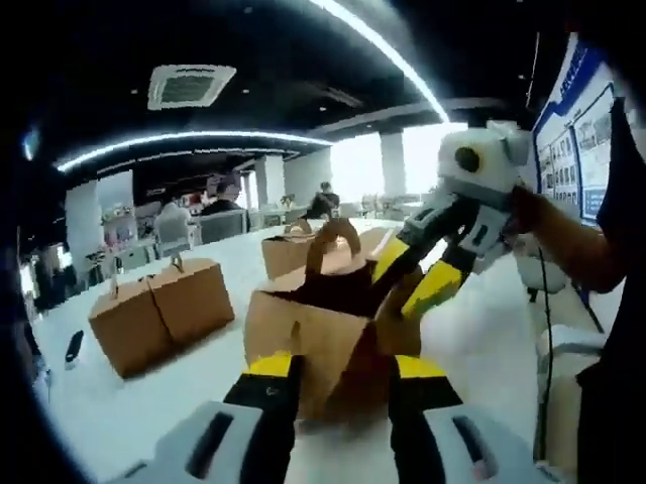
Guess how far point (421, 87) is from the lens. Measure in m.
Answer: 1.929 meters.
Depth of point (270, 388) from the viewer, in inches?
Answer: About 2.8 inches.
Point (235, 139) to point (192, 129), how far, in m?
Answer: Roughly 1.356 meters.
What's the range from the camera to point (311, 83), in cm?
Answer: It's about 221.9 centimeters away.
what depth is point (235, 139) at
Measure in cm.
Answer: Its depth is about 382.5 centimeters.
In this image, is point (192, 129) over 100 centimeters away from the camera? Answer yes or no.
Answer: Yes
